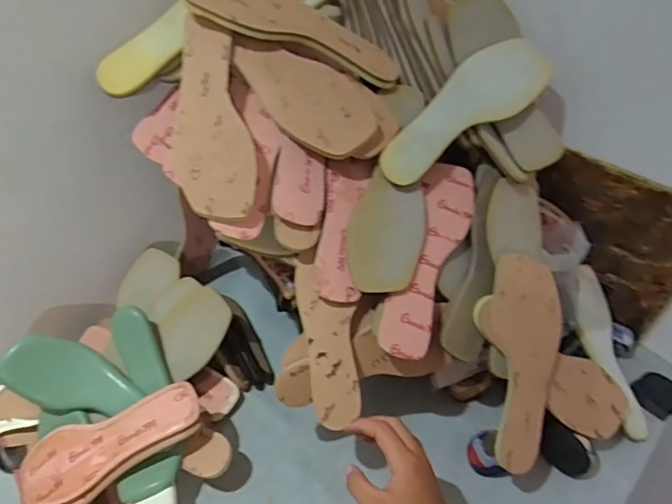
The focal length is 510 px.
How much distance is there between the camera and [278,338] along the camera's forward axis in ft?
2.611

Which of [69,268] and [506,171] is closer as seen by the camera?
[506,171]

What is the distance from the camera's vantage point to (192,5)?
1.750 ft

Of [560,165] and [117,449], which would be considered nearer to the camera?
[117,449]

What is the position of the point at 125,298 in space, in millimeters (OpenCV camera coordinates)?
(-298, 67, 715)

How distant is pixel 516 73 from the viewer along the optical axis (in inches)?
23.76

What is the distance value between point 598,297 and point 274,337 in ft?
1.577

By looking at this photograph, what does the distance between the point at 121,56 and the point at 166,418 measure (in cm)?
41.1

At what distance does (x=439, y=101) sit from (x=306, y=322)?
29.7 cm

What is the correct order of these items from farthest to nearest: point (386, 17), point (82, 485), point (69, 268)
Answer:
point (69, 268)
point (386, 17)
point (82, 485)

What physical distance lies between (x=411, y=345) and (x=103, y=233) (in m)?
0.469

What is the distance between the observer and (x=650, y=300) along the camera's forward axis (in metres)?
0.729

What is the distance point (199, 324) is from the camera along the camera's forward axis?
0.695m

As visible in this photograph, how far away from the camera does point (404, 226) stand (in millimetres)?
599

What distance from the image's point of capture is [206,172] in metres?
0.543

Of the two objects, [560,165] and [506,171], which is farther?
[560,165]

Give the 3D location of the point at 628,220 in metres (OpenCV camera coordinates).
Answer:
(0.385, -0.041, 0.693)

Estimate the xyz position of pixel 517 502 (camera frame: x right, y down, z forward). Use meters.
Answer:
(0.222, 0.307, 0.623)

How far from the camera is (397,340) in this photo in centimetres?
56.3

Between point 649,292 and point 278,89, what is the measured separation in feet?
1.875

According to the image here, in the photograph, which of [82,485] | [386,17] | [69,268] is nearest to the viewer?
[82,485]

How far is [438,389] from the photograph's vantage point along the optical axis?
71.2 cm

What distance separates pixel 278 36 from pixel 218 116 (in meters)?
0.105
